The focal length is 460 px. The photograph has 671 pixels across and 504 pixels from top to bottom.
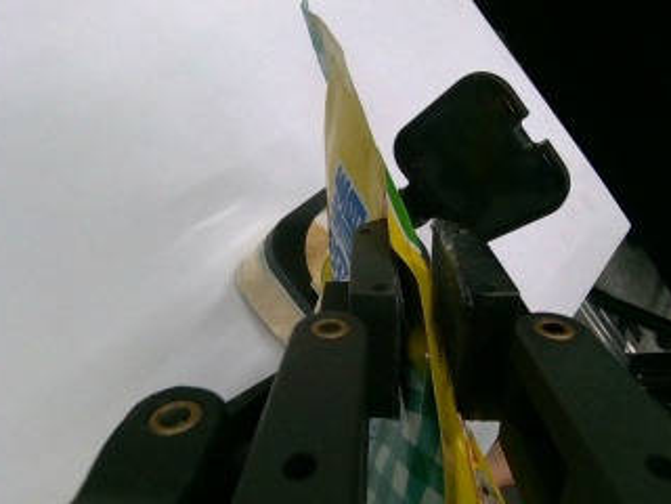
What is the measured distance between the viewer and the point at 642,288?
1.45 m

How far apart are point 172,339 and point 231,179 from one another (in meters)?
0.11

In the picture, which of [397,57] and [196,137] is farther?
[397,57]

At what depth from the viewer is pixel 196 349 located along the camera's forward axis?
0.871 feet

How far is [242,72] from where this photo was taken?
32.1 centimetres

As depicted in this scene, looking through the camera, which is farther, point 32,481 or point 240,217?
point 240,217

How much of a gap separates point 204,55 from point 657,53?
3.414ft

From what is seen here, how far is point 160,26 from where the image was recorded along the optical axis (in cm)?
30.5

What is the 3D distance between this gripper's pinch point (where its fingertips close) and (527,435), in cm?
4.9

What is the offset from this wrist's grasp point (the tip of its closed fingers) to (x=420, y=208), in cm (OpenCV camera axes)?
(2.9, -2.5, 13.6)

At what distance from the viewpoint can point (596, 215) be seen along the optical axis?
1.465 ft

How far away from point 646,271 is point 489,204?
158.5 cm

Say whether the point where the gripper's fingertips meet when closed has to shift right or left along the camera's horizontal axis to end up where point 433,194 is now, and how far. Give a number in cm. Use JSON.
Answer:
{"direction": "right", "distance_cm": 3.4}

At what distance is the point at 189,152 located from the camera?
0.29 m

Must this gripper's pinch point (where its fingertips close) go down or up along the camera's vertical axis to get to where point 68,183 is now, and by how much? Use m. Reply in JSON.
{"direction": "up", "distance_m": 0.040}

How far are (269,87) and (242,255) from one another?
0.411ft

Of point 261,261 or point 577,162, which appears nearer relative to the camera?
point 261,261

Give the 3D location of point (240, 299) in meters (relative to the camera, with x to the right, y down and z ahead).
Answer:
(-0.058, 0.029, 0.283)

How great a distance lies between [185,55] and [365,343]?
0.966 feet

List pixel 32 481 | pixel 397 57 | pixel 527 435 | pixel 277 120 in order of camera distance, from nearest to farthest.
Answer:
pixel 527 435 < pixel 32 481 < pixel 277 120 < pixel 397 57

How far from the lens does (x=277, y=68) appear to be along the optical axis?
0.33m

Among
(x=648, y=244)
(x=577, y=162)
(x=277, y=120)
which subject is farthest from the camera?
(x=648, y=244)

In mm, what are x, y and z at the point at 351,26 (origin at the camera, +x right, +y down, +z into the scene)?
(13, -186, 373)

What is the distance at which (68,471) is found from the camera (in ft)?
0.75

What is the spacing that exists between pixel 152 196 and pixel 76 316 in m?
0.08

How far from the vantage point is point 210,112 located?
304 millimetres

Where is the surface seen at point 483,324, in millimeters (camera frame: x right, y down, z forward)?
(26, 13, 79)
